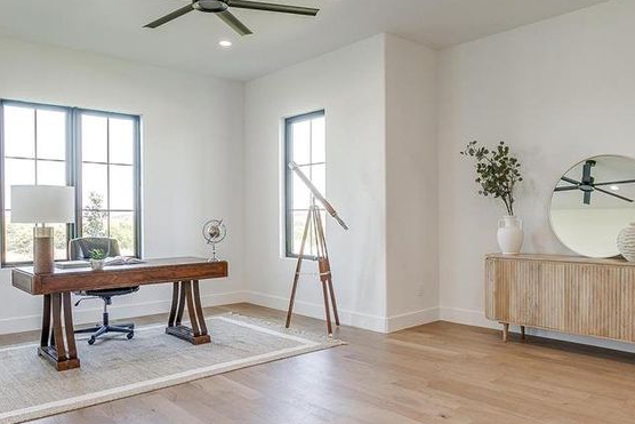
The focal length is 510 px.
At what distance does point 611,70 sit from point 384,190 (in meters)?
2.10

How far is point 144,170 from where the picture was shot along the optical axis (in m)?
5.85

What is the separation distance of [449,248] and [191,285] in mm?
2541

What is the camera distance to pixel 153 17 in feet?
14.8

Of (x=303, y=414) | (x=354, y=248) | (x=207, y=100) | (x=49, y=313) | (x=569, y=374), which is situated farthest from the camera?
(x=207, y=100)

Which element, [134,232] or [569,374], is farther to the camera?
[134,232]

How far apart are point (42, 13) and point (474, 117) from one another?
12.8 feet

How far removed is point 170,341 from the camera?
14.6 feet

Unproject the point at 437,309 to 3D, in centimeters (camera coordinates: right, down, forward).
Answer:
(126, 101, 522)

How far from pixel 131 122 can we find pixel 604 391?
5.23 meters

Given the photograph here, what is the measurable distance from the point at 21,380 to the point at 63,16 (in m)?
2.94

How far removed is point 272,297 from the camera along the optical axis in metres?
6.12

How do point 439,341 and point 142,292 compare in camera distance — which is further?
point 142,292

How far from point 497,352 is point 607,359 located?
79cm

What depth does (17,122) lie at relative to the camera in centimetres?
515

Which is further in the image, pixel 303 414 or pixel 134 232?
pixel 134 232

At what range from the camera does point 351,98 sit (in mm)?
5149

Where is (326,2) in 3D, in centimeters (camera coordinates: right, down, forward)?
(8, -165, 412)

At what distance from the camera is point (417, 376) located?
337 centimetres

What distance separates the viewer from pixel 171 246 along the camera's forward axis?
602 cm

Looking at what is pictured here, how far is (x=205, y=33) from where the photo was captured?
4.88 meters

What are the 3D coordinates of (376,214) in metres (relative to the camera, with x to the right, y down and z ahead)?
(0.57, 0.03, 4.85)

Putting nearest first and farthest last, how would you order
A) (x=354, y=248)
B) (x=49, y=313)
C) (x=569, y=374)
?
(x=569, y=374)
(x=49, y=313)
(x=354, y=248)
